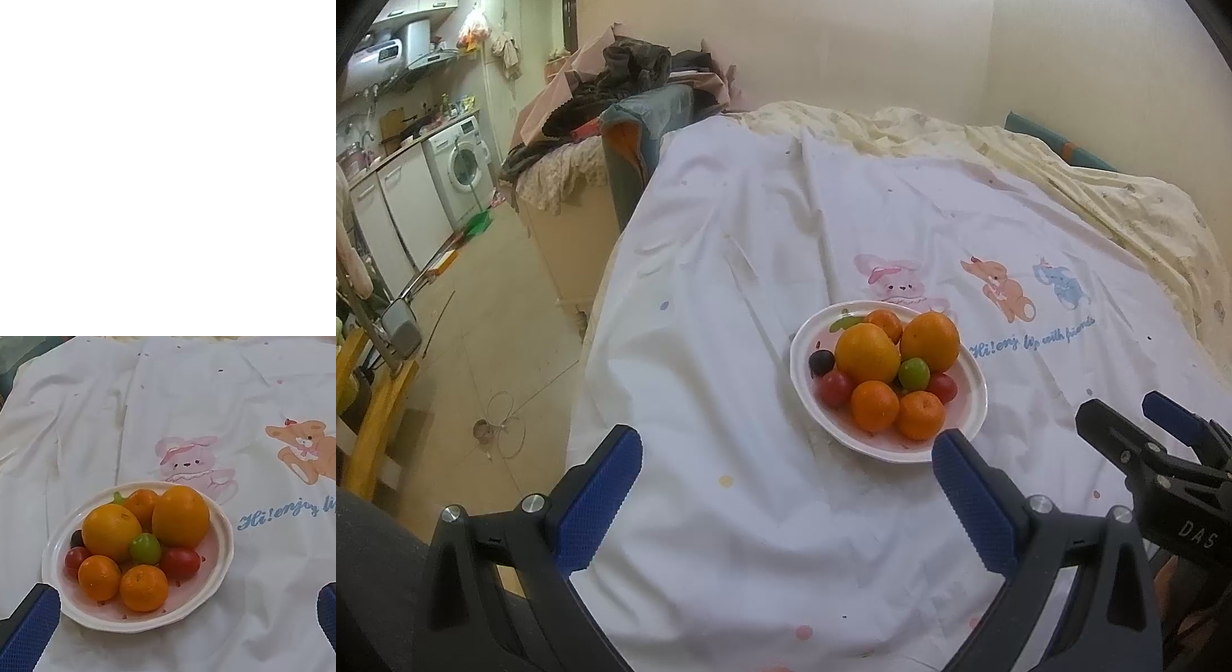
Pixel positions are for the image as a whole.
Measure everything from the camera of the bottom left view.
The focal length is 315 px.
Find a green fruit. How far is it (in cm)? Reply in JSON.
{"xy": [145, 548], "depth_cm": 28.7}
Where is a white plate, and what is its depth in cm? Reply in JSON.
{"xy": [216, 581], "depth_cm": 26.7}
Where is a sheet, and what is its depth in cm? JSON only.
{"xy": [329, 565], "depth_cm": 27.3}
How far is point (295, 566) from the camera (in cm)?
26.8
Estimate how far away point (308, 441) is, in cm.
41.1
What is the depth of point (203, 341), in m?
0.798
